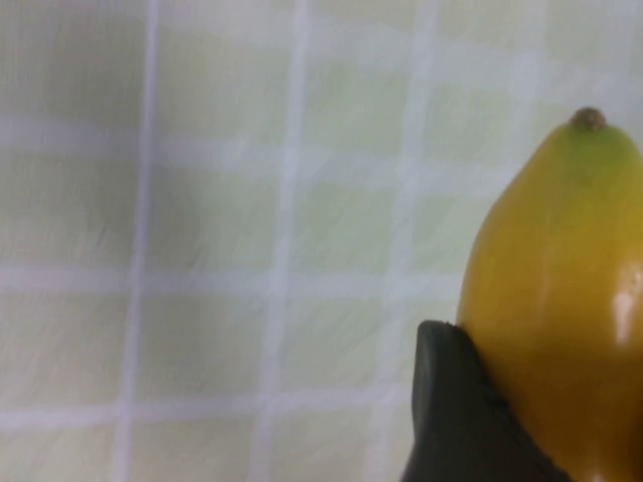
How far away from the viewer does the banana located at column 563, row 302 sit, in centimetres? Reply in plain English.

Relative to the camera, the banana located at column 563, row 302 sits at a depth of 8.9 centimetres.

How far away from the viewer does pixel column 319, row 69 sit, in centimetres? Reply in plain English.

Relative to the camera, pixel column 319, row 69 sits at a depth of 21.6 centimetres.

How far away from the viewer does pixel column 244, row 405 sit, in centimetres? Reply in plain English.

Relative to the camera, pixel column 244, row 405 sits at a depth of 21.5 centimetres.

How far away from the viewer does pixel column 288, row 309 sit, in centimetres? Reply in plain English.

Relative to the camera, pixel column 288, row 309 sits at a depth of 21.9 centimetres.

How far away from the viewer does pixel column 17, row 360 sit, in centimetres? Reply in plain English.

Relative to the camera, pixel column 17, row 360 sits at a depth of 18.6 centimetres.

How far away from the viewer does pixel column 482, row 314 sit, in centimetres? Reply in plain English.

Relative to the camera, pixel column 482, row 314 sits at a depth of 9.9 centimetres.

